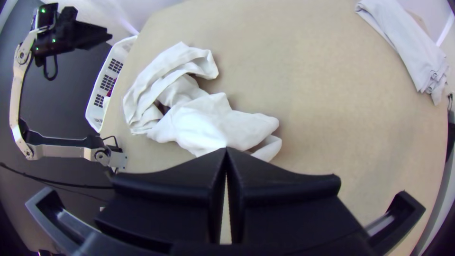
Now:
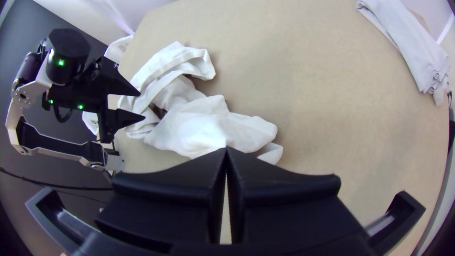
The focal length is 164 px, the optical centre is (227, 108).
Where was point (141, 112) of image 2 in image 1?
[145, 108]
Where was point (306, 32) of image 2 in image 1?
[306, 33]
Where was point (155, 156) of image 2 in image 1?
[158, 152]
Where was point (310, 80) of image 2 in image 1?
[309, 80]
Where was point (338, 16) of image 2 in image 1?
[337, 18]
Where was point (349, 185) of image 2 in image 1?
[347, 182]
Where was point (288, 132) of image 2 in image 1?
[287, 128]
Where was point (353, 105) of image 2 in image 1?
[351, 104]
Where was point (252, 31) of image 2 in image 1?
[254, 33]
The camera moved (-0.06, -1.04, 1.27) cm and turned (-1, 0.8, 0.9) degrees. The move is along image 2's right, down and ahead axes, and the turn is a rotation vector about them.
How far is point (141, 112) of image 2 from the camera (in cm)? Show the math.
In image 1: (145, 108)
Lens distortion: too large to triangulate
Depth by eye ≈ 32.5 cm
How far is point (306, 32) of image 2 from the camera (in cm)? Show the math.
In image 1: (306, 33)
Lens distortion: too large to triangulate
Depth by eye ≈ 30.0 cm
